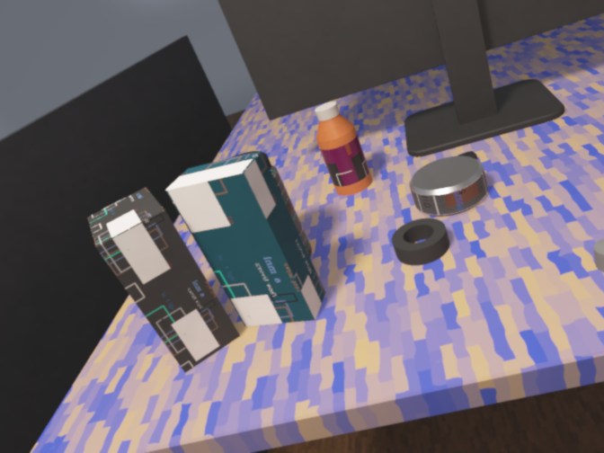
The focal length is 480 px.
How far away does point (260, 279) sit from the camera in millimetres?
453

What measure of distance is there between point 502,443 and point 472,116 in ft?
2.621

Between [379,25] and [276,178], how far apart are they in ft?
1.029

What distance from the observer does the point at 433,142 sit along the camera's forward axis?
2.243 feet

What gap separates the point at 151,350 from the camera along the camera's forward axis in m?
0.527

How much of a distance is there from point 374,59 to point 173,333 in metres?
0.474

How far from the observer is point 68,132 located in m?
0.936

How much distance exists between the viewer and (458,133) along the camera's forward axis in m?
0.678

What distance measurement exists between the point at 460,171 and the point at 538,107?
222 millimetres

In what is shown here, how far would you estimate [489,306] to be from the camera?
1.282 ft

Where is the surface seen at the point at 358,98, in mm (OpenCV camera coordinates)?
(123, -280, 1051)

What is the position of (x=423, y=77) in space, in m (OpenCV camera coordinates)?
(0.257, -0.314, 1.004)

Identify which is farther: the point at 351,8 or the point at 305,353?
the point at 351,8

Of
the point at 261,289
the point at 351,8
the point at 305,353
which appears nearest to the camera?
the point at 305,353

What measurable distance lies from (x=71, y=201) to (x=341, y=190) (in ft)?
1.683

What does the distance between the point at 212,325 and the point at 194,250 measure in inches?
9.72

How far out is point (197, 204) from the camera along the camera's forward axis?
1.390ft

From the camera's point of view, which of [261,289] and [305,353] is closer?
[305,353]

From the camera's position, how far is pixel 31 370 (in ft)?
2.353

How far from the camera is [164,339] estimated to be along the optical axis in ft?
1.486

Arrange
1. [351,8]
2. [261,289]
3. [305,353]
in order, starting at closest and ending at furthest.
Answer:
[305,353] → [261,289] → [351,8]

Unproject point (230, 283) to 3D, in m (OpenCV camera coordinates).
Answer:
(-0.068, 0.055, 0.468)
